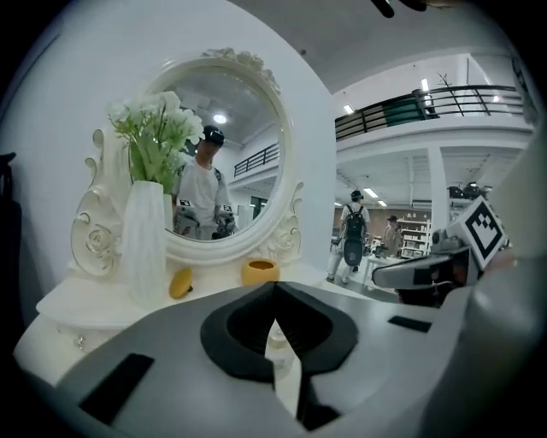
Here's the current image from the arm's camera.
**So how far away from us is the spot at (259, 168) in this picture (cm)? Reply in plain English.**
Along the camera's viewing axis, the spot at (259, 168) is 42.3 cm out.

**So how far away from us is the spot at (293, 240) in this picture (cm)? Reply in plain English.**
Along the camera's viewing axis, the spot at (293, 240) is 46.5 cm out.

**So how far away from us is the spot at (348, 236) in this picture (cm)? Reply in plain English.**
Along the camera's viewing axis, the spot at (348, 236) is 212.8 cm out.

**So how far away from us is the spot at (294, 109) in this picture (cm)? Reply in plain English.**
Along the camera's viewing axis, the spot at (294, 109) is 45.9 cm out.

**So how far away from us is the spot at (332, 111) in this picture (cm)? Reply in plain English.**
Along the camera's viewing axis, the spot at (332, 111) is 73.6 cm out.

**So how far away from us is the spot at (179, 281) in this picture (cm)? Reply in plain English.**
Along the camera's viewing axis, the spot at (179, 281) is 21.3 cm out.

